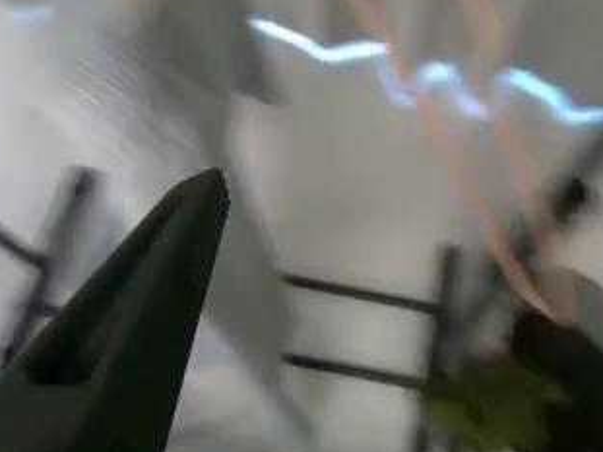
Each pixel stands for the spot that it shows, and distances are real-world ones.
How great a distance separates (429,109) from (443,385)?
0.747 metres

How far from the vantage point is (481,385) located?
2.170 feet

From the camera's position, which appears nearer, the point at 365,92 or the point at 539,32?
the point at 539,32

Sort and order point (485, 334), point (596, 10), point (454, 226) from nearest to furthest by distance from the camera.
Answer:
1. point (485, 334)
2. point (596, 10)
3. point (454, 226)

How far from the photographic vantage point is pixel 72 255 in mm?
1233

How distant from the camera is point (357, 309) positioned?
1177 mm

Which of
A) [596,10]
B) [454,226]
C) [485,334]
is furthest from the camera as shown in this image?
[454,226]

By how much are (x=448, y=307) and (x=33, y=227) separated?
30.77 inches

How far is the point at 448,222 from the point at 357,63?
1.333ft

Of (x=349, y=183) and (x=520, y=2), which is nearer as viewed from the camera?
(x=520, y=2)

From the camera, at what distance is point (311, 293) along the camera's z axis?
3.907 feet

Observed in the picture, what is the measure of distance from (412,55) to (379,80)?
0.348 feet

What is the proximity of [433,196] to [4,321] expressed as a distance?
2.641ft

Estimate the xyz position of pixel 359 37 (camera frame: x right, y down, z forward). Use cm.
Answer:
(12.3, -39.8, 131.7)

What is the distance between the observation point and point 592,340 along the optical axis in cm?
97.5

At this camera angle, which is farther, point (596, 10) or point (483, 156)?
point (483, 156)

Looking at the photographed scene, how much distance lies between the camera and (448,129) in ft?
4.261

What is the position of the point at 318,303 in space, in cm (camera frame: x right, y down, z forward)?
(3.5, 14.3, 118.4)

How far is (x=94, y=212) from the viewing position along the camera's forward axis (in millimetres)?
1260

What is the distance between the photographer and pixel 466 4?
3.594 ft

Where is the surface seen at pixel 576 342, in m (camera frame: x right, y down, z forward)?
(0.459, 0.196, 1.001)

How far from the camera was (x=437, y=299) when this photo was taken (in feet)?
3.860

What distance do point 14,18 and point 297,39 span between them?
58.6cm
